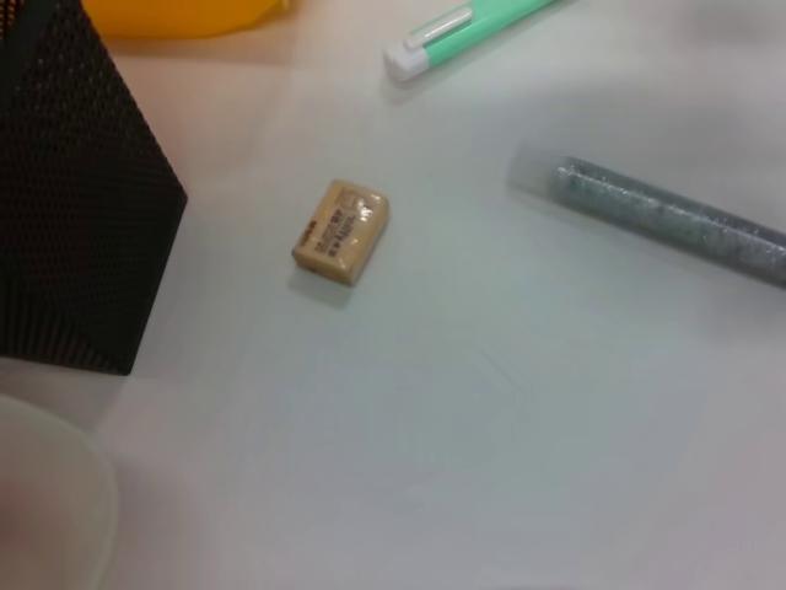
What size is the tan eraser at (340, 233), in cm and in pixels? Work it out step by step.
Physical size ≈ 3.4 cm
Edge pixels: (321, 273), (363, 189)
Size in pixels = √((363 − 321)² + (273 − 189)²) = 94 px
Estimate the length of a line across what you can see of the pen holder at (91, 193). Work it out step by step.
Physical size ≈ 10.3 cm
Edge pixels: (93, 30), (93, 369)
Size in pixels = 369 − 30 = 339 px
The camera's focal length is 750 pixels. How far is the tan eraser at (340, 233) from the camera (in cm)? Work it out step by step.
Depth = focal length × physical size ÷ size in pixels = 750 × 3.4 ÷ 94 = 27.1 cm
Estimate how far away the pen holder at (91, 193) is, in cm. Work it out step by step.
Depth = focal length × physical size ÷ size in pixels = 750 × 10.3 ÷ 339 = 22.8 cm
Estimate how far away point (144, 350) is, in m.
0.25
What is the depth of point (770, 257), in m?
0.24
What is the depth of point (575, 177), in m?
0.26
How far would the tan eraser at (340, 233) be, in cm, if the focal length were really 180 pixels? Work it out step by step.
Depth = focal length × physical size ÷ size in pixels = 180 × 3.4 ÷ 94 = 6.5 cm
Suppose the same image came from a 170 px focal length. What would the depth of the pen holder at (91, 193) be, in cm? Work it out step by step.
Depth = focal length × physical size ÷ size in pixels = 170 × 10.3 ÷ 339 = 5.2 cm
